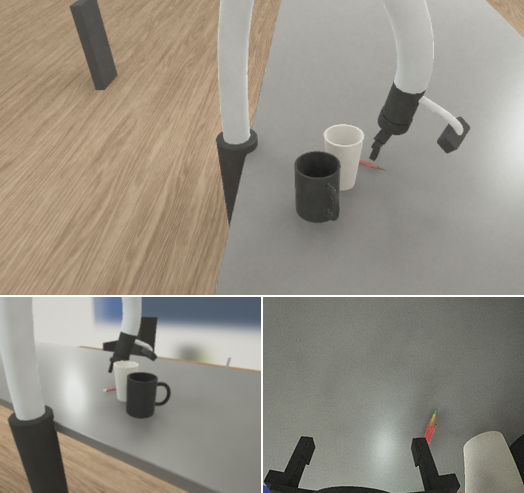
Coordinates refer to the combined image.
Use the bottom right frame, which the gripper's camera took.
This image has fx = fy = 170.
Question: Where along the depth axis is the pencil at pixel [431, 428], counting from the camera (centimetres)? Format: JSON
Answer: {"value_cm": 13.6}

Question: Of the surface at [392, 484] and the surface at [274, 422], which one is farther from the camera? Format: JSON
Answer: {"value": "surface at [392, 484]"}

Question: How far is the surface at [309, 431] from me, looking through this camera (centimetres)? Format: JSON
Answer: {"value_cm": 16.6}

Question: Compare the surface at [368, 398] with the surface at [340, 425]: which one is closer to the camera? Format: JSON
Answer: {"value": "surface at [368, 398]"}

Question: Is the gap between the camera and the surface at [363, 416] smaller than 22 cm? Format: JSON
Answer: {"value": true}

